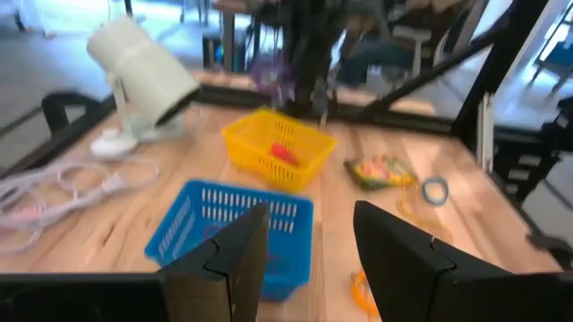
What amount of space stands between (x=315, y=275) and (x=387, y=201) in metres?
0.18

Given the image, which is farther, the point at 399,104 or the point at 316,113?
the point at 399,104

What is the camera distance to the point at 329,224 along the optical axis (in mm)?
394

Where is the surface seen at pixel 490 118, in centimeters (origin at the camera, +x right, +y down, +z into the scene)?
(40.1, -9.0, 57.1)

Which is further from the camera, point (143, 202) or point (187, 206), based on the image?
point (143, 202)

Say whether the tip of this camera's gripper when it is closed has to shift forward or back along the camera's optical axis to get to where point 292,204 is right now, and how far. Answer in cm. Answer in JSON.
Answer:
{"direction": "forward", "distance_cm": 23.7}

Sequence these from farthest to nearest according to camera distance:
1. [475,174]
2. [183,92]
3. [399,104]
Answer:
[399,104] > [475,174] > [183,92]

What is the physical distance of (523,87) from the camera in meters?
3.46

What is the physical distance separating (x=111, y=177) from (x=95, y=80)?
277.8cm

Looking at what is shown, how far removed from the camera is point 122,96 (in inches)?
17.38

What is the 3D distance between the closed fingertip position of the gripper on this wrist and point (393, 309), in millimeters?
42

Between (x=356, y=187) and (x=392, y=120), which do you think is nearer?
(x=356, y=187)

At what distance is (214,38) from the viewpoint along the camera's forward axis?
7.726ft

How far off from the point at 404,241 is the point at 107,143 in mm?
486

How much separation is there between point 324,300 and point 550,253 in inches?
13.30

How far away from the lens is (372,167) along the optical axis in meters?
0.48

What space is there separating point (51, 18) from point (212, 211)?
4631mm

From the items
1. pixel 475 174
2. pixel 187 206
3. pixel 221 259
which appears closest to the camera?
pixel 221 259

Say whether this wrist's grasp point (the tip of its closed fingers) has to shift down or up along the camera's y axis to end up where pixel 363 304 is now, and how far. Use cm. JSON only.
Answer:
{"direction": "down", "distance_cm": 12.9}

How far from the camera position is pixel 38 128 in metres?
1.90

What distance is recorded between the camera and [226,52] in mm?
1931

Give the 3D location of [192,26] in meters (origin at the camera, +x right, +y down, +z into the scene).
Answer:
(-1.341, -1.931, 4.049)

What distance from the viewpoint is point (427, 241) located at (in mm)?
72

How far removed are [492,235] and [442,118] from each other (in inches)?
13.26

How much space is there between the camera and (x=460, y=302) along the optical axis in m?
0.05

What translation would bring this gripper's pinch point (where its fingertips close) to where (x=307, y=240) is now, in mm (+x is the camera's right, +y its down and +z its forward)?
(9, 59, 186)

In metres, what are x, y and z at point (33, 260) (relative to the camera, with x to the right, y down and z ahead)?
(-0.266, 0.101, 0.300)
